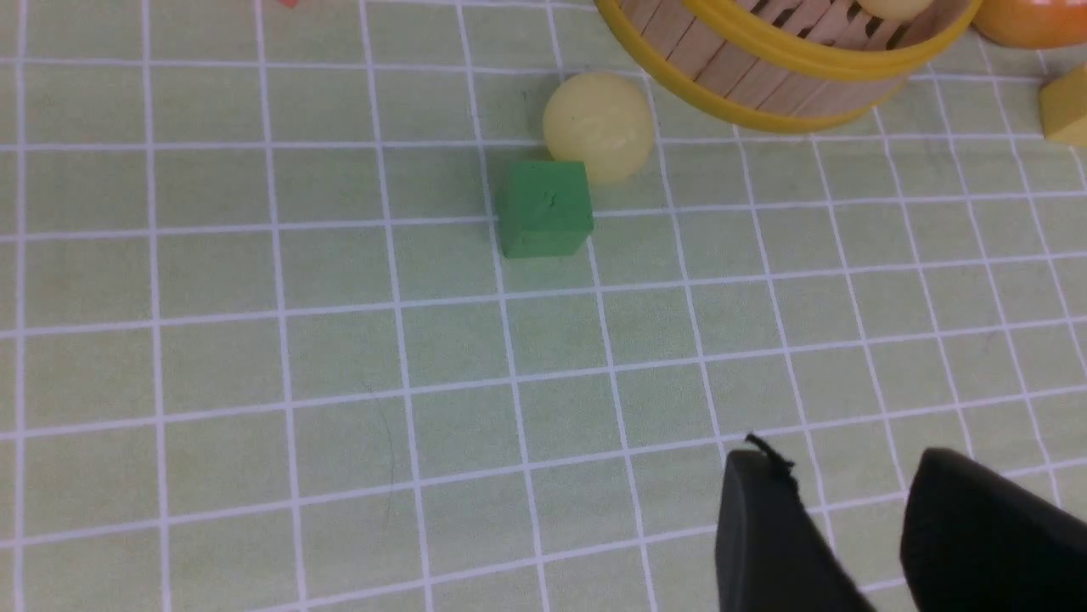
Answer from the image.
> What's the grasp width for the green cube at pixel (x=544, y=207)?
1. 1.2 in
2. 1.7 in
2. 1.7 in
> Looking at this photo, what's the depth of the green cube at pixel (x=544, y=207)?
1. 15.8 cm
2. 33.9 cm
2. 33.9 cm
